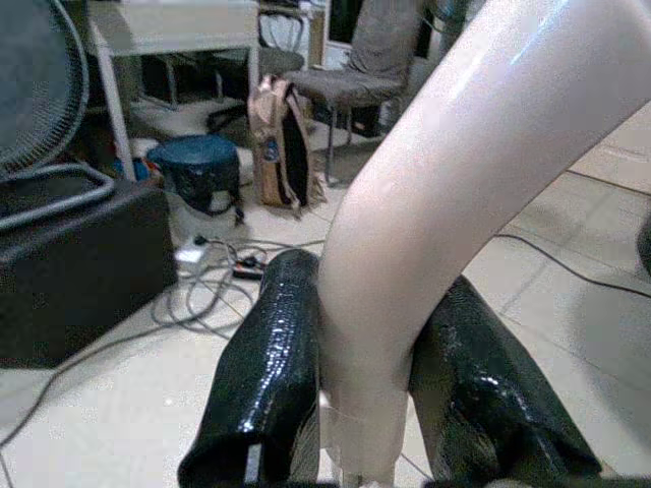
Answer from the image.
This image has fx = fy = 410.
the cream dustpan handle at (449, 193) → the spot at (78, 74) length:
972mm
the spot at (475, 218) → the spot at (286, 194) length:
1349mm
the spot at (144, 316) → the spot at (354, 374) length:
1032mm
